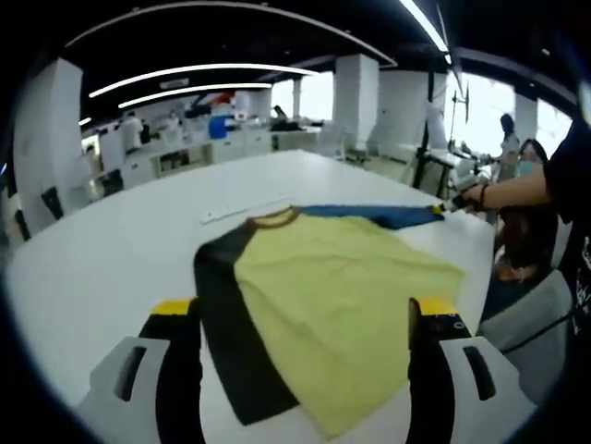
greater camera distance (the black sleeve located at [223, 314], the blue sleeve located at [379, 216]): The blue sleeve
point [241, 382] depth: 160 mm
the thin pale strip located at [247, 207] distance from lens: 547 mm
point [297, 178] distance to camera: 748 mm
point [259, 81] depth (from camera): 5156 mm
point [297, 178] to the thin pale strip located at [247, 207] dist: 274 mm
